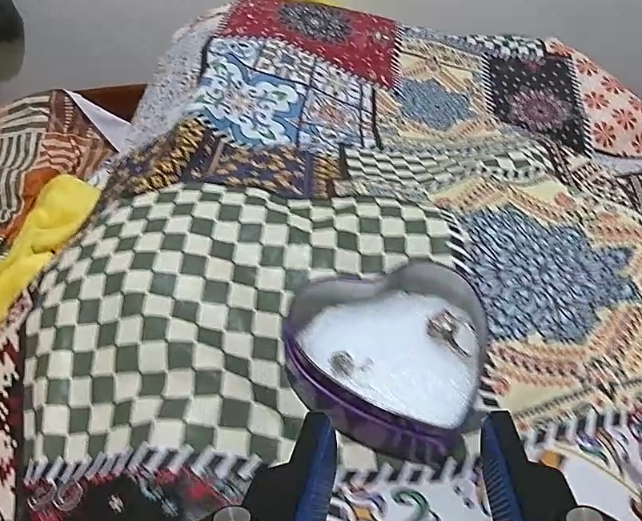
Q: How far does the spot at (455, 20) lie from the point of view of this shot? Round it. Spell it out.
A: One hundred twenty-nine centimetres.
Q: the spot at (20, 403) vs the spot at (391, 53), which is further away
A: The spot at (391, 53).
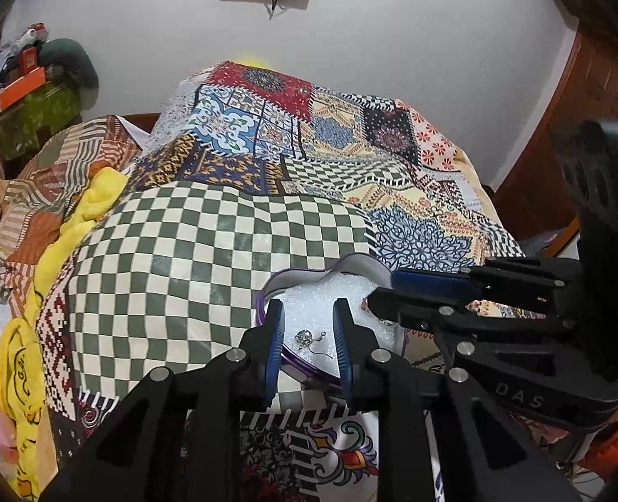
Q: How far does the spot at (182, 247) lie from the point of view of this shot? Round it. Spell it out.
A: Seventeen centimetres.
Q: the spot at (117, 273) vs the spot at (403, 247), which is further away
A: The spot at (403, 247).
